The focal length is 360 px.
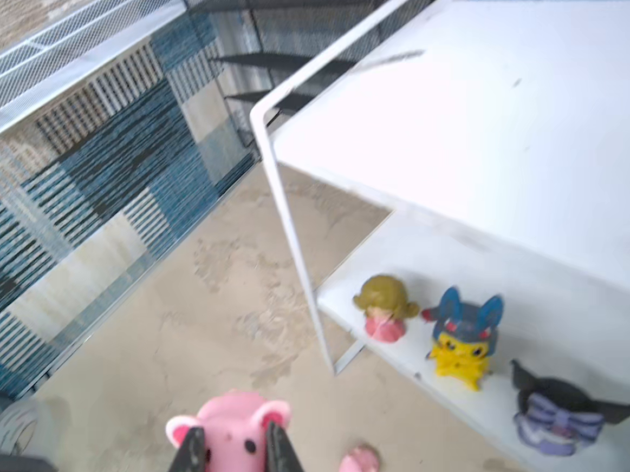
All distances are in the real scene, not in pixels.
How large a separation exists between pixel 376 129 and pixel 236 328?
16.06 inches

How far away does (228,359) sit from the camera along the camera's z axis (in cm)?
52.1

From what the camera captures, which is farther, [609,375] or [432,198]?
[609,375]

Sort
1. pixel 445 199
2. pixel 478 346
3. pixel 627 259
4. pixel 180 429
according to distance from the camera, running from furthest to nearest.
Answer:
1. pixel 478 346
2. pixel 445 199
3. pixel 627 259
4. pixel 180 429

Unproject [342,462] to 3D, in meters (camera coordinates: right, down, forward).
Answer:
(0.024, 0.220, 0.390)

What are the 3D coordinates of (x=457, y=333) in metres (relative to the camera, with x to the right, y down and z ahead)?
(0.090, 0.061, 0.269)

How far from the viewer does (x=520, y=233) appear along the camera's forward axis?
16.7 cm

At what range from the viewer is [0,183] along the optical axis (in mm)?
474

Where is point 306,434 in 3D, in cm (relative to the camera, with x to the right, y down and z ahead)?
(-1.3, 22.4, 44.4)

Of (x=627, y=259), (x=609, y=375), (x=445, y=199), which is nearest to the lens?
(x=627, y=259)

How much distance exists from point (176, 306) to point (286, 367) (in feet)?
0.755

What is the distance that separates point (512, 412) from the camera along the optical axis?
28.6cm

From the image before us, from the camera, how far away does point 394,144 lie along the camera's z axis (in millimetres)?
219

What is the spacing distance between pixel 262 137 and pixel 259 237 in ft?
1.472

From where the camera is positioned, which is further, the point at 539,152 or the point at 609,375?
the point at 609,375

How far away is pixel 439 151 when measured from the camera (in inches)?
8.21

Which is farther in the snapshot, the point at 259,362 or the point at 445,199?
the point at 259,362

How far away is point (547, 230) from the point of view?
166mm

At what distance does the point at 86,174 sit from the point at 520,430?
0.651 meters

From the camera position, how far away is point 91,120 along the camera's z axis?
0.561 m

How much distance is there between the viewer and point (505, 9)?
0.970 feet

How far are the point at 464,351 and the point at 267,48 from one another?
637mm

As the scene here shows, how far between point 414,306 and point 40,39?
1.853 ft
